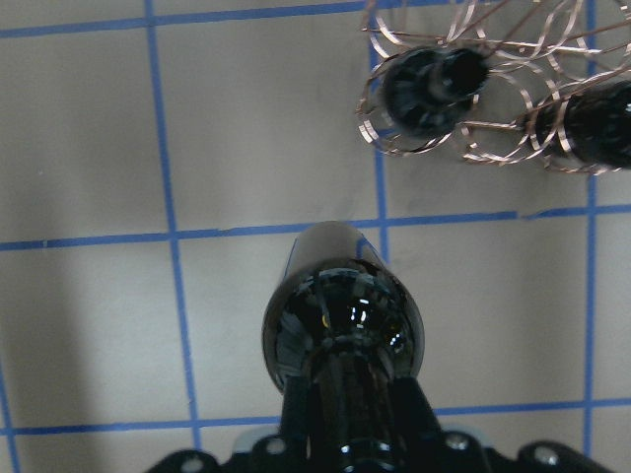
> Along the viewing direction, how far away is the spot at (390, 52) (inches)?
19.6 in from the camera.
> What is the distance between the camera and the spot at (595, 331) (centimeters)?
Somewhere near 54.1 cm.
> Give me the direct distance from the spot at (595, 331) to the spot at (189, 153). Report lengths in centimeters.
Straight line: 52.0 cm.
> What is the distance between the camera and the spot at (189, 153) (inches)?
About 20.4 in from the camera.
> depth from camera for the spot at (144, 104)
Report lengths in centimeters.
Its depth is about 51.2 cm.
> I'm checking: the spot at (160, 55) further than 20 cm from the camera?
yes
